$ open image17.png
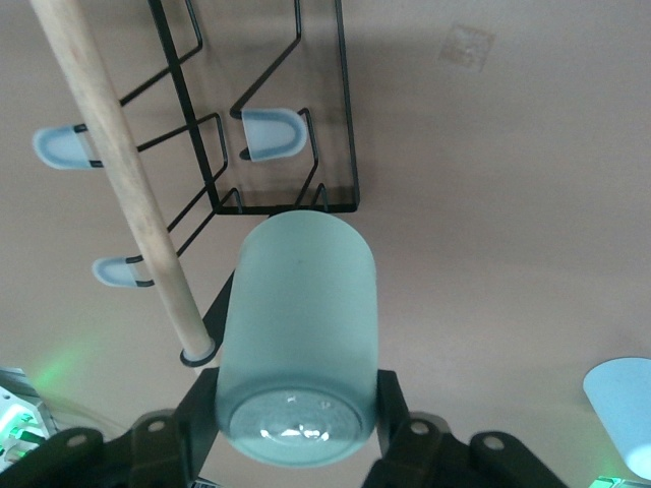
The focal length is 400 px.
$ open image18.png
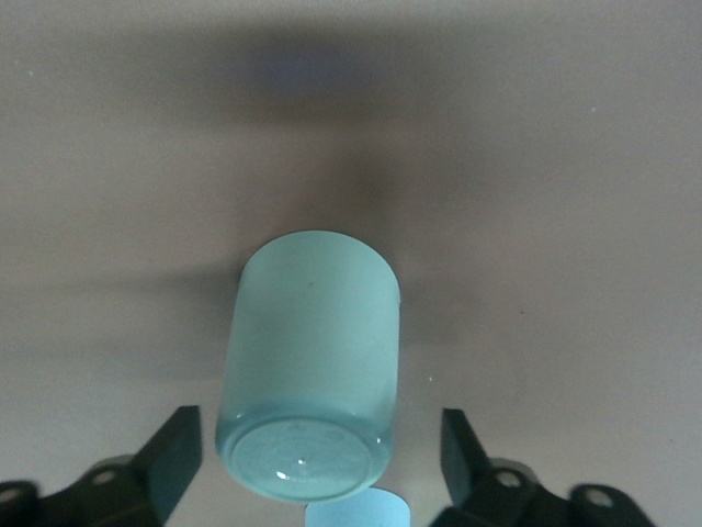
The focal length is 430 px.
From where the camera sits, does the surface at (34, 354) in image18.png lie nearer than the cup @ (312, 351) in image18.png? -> no
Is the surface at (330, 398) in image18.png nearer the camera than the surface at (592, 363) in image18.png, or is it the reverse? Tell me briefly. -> Closer: the surface at (330, 398) in image18.png
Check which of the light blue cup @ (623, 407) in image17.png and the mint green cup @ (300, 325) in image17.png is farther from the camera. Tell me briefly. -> Looks like the light blue cup.
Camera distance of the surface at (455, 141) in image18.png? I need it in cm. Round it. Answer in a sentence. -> I'd say 16 centimeters.
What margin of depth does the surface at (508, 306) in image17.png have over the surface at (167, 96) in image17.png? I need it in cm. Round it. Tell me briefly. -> Just about 5 centimeters.
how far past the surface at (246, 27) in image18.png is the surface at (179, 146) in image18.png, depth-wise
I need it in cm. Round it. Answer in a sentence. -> The surface at (179, 146) in image18.png sits 2 centimeters further back.
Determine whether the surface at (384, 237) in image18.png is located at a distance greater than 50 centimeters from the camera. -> no
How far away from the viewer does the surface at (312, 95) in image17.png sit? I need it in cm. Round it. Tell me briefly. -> Depth: 29 centimeters.
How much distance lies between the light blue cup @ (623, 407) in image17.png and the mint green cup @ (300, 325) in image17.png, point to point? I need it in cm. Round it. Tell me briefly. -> About 37 centimeters apart.
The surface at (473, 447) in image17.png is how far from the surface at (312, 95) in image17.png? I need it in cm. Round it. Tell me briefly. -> 26 centimeters
